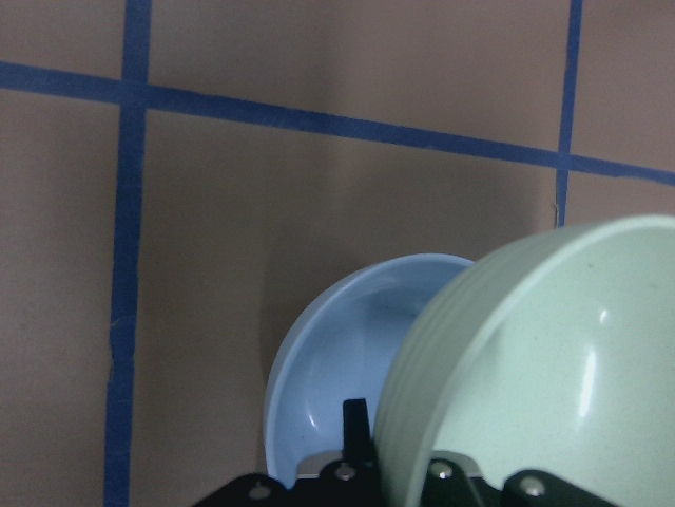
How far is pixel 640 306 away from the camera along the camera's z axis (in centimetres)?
15.1

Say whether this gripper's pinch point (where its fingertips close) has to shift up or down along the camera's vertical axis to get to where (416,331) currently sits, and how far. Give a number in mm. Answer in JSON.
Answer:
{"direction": "up", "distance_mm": 38}

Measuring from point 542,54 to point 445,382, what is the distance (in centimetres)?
25.1

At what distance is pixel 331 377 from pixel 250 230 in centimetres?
7.9

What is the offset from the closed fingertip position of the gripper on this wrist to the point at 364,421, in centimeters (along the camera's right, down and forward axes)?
(-0.5, -0.9, -1.8)

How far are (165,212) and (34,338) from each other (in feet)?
0.230

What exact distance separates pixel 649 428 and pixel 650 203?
22.3cm

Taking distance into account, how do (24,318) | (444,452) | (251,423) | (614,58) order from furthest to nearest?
1. (614,58)
2. (251,423)
3. (24,318)
4. (444,452)

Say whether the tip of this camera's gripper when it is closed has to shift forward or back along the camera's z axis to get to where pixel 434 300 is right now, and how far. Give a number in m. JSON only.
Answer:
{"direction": "back", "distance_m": 0.028}

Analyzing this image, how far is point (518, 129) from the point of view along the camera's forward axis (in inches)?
11.01

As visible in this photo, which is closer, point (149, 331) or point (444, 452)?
point (444, 452)

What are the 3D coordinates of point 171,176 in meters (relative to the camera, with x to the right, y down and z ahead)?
(-0.071, -0.033, 0.207)

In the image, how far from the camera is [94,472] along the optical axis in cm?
20.4

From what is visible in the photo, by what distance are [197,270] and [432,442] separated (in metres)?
0.140

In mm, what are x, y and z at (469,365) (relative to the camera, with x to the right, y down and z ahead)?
(26, 22, 99)

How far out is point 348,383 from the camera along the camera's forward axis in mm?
236

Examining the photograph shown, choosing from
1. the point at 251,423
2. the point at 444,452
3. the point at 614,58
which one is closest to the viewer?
the point at 444,452

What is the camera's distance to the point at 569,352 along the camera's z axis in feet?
0.519

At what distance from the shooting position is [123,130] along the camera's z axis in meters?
0.198

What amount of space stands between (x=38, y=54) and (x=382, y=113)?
0.486 ft

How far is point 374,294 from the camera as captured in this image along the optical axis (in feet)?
0.730

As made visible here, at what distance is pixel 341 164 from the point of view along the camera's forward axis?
0.237 metres

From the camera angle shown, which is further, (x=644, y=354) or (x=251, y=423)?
(x=251, y=423)

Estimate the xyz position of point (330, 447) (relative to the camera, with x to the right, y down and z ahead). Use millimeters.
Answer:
(-5, 91, 232)

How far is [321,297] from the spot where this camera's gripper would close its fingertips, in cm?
5.7

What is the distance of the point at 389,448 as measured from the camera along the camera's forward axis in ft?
0.379

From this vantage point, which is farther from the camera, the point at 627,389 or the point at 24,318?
the point at 24,318
